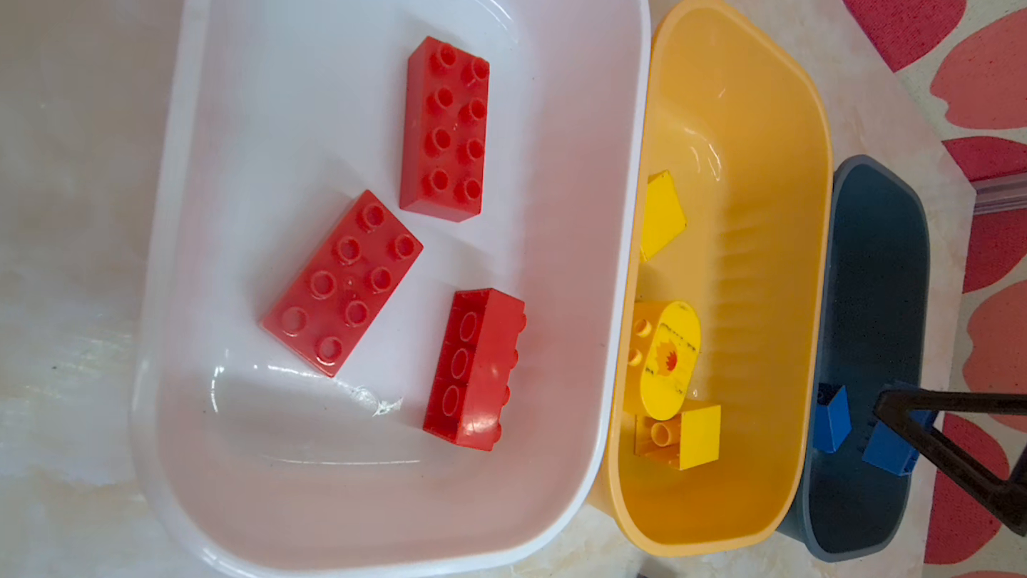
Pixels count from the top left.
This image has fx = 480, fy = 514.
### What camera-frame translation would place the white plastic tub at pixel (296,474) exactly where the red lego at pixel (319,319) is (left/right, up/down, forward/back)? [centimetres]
Right: 1.4 centimeters / up: 5.8 centimeters / back: 1.5 centimeters

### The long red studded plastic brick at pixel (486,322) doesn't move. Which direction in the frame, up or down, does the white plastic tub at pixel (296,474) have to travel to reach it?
Up

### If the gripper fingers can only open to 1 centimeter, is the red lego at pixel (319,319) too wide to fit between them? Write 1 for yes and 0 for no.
1

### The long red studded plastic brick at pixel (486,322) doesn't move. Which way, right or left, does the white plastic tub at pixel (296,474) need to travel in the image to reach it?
Right

